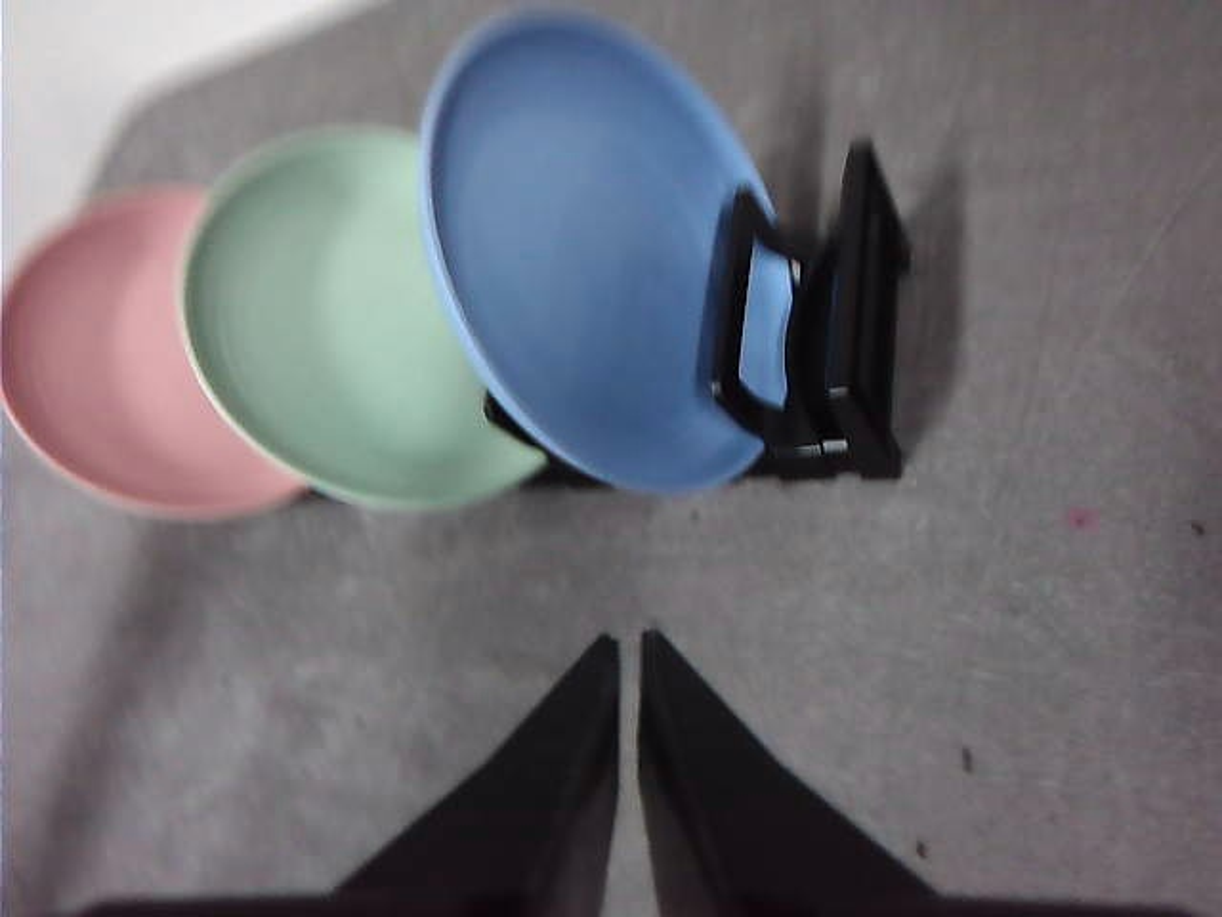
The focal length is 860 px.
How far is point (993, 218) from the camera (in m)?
0.39
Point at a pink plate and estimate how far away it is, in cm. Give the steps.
Location: (104, 396)
Edge pixels: (78, 218), (178, 517)
Size in pixels = √((178 − 78)² + (517 − 218)²) = 315 px
Real size ≈ 18.2 cm
Distance = focal length × real size ÷ size in pixels = 860 × 18.2 ÷ 315 = 49.7 cm
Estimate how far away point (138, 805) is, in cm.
49.6
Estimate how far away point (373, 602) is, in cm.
47.2
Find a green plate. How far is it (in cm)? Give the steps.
Location: (325, 348)
Edge pixels: (263, 150), (407, 508)
Size in pixels = √((407 − 263)² + (508 − 150)²) = 386 px
Real size ≈ 18.3 cm
Distance = focal length × real size ÷ size in pixels = 860 × 18.3 ÷ 386 = 40.8 cm
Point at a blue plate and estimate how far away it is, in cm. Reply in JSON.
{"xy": [583, 167], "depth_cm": 35.5}
